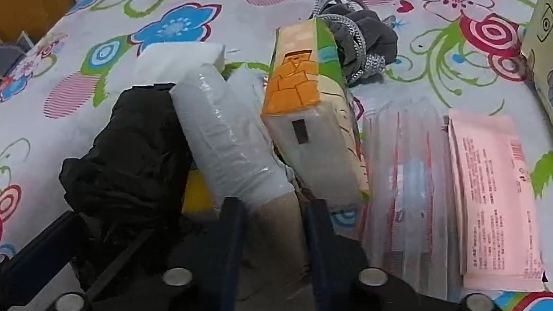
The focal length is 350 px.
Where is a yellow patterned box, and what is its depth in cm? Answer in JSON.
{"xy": [309, 120], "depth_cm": 11.3}
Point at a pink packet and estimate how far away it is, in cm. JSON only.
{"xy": [493, 192], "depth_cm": 12.6}
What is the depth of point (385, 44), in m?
0.198
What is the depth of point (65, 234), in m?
0.123
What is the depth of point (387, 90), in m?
0.196
